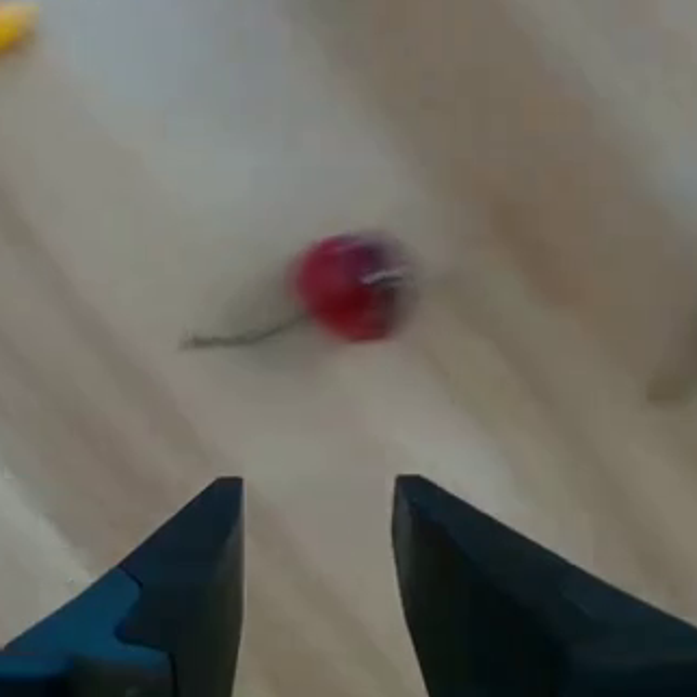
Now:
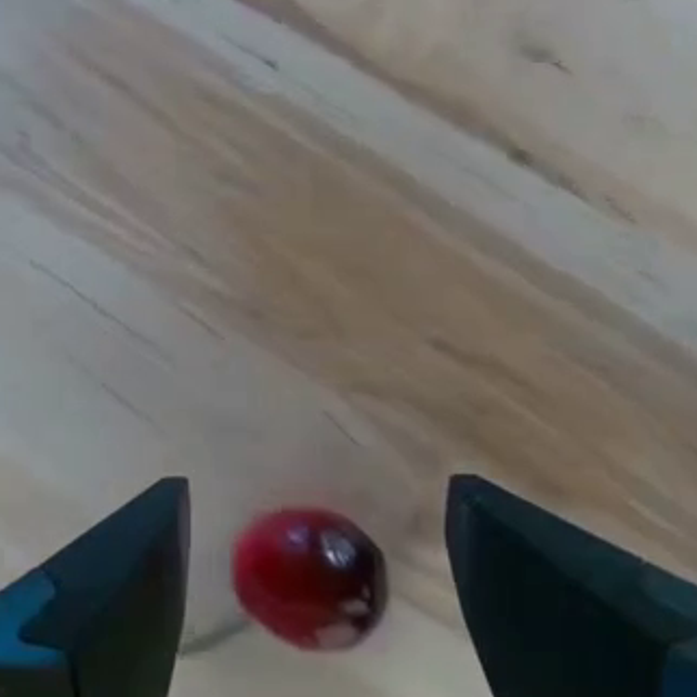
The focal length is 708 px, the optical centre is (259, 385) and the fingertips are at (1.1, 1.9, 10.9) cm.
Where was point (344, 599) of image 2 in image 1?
[370, 310]
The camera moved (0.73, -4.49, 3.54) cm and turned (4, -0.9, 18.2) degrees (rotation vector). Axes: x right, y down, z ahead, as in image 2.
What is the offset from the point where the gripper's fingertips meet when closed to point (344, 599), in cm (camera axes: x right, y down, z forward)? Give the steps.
In image 1: (370, 310)
Lens distortion: small
Corrected for the turn = (370, 310) rotated by (-4, 0.9, -18.2) degrees = (359, 326)
Shift in y = 326 − 599 = -273 px
Pixels from centre = 326 − 385 = -59 px
Depth = (focal length × move down − pixels from centre × move ahead) ÷ shift = (708 × (-4.49) − (-59) × 3.54) ÷ (-273) = (-3178.92 − (-208.86)) ÷ (-273) = -2970.06 ÷ (-273) = 10.9 cm
Right of the camera = (x − centre x) × depth ÷ focal length = (344 − 259) × 10.9 ÷ 708 = 1.3 cm
Down from the camera = (y − centre y) × depth ÷ focal length = (599 − 385) × 10.9 ÷ 708 = 3.3 cm
Offset = (right, down, depth) − fingertips = (1.3, 3.3, 10.9) − (1.1, 1.9, 10.9) = (0.2, 1.4, 0.0) cm
Between the fingers? maybe
